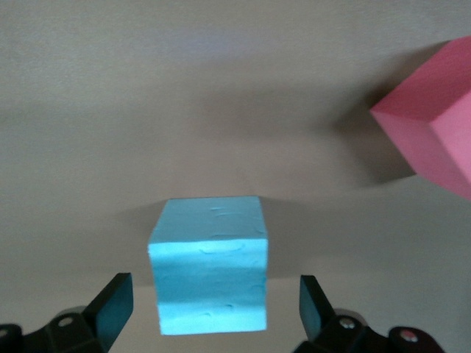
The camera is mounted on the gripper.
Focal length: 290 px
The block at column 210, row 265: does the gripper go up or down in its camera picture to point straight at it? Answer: up
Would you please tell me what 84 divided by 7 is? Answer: 84 divided by 7 is 12.
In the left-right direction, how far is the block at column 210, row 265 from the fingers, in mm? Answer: 3 mm to the left
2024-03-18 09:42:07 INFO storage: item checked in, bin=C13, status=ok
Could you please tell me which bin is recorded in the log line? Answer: Bin C13.
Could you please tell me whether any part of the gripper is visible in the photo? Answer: Yes, two dark gripper fingers are visible at the bottom of the photo.
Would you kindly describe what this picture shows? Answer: The picture shows a light blue block and a pink block on a plain greyish surface, with two dark gripper fingers reaching in from the bottom.
